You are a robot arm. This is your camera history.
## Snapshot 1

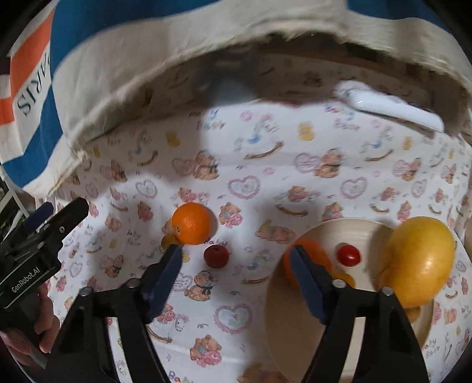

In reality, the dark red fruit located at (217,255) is 28 mm wide.
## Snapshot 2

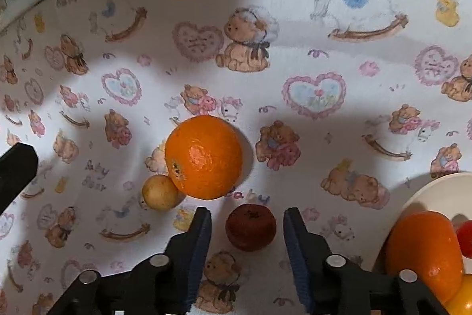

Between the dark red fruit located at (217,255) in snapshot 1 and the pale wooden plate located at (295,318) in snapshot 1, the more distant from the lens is the dark red fruit.
